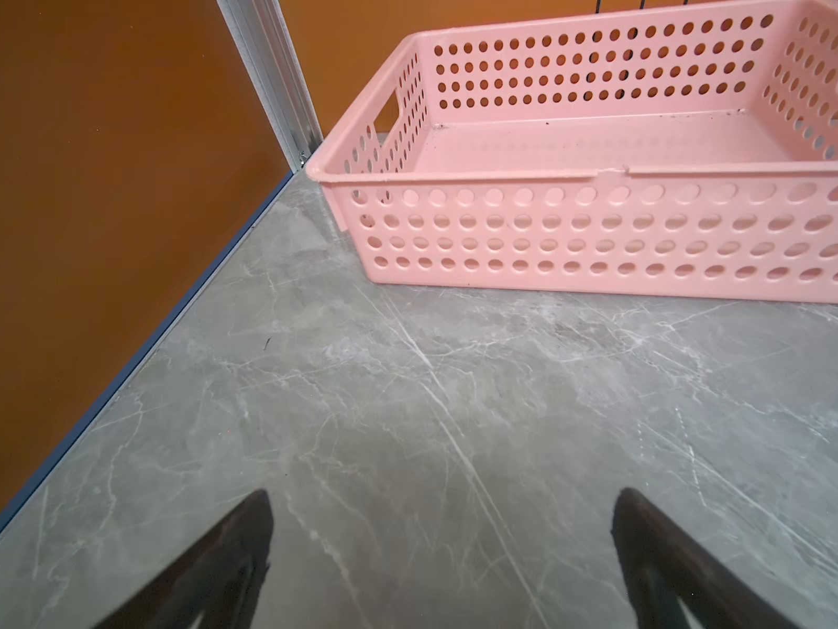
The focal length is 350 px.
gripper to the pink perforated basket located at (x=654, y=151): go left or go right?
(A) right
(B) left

A

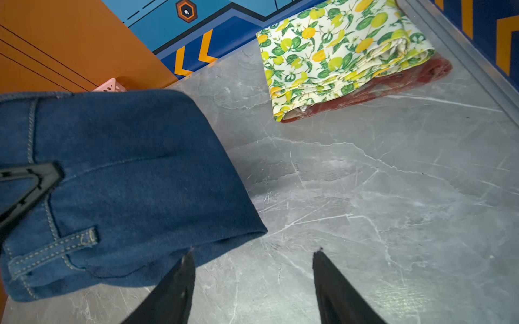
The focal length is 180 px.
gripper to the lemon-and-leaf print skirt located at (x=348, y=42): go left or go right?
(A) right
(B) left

A

